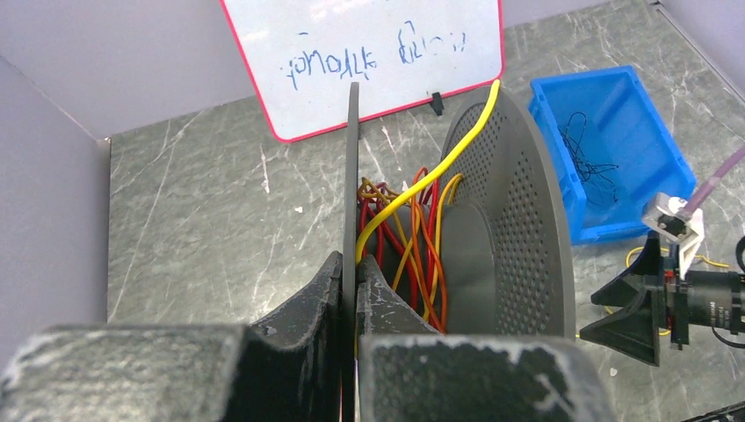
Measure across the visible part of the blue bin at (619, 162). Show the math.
Actual size ≈ 24.9 cm
Edges: (588, 71), (641, 234)
Apparent size = sqrt((641 - 588)^2 + (234 - 71)^2) = 171 px
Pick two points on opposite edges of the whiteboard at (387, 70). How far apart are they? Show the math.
Actual size ≈ 42.8 cm
Edges: (249, 70), (502, 70)
Apparent size = 502 - 249 = 253 px
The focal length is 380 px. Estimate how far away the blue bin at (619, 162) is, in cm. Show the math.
Distance from the camera = focal length * actual size / apparent size = 380 * 24.9 / 171 = 55.3 cm
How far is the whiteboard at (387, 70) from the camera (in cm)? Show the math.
Distance from the camera = focal length * actual size / apparent size = 380 * 42.8 / 253 = 64.3 cm
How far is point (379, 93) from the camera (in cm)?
64.7
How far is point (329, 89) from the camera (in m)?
0.629
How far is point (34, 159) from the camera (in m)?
0.565
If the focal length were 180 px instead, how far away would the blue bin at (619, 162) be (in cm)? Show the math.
Distance from the camera = focal length * actual size / apparent size = 180 * 24.9 / 171 = 26.2 cm
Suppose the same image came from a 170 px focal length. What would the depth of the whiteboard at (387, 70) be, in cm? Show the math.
Distance from the camera = focal length * actual size / apparent size = 170 * 42.8 / 253 = 28.8 cm
